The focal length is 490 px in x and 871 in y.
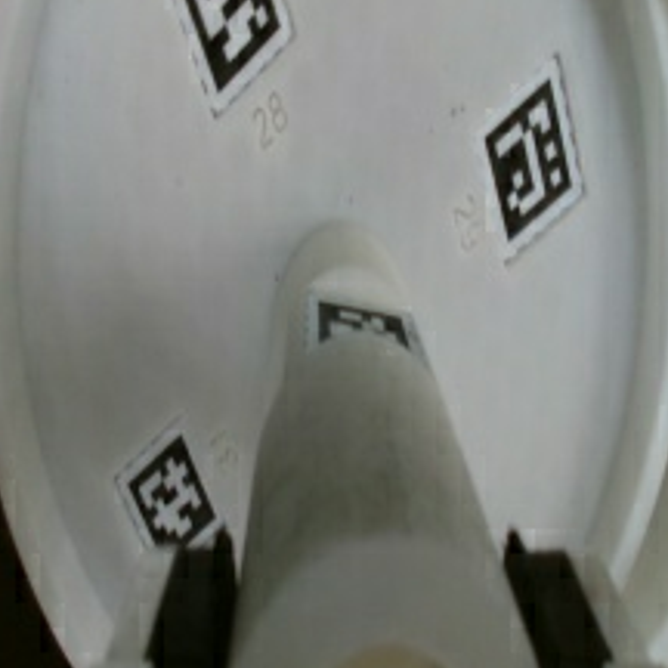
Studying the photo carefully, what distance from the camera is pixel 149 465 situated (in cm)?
15.9

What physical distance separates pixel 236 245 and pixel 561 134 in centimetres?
9.7

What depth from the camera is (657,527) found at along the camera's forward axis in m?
0.16

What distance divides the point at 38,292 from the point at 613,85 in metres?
0.17

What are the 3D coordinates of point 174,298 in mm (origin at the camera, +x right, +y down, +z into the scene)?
(-48, -6, 148)

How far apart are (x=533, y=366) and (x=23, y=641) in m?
0.18

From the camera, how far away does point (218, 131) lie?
5.45 inches

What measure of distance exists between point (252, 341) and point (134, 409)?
39 mm

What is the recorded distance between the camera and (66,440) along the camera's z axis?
0.508 feet

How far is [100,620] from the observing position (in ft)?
0.52

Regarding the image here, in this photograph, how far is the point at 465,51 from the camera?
136 mm

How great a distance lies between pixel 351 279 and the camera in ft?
0.38

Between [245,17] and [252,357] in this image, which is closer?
[245,17]

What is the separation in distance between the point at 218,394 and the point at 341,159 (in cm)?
5.7

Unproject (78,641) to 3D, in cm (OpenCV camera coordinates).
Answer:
(-8.0, 5.4, 15.6)

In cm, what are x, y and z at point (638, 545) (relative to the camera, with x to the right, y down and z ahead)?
(9.7, 3.8, 15.5)

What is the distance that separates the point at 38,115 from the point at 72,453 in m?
0.06

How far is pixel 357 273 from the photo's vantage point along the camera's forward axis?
0.12 metres

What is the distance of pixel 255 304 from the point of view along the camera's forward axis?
0.15 m
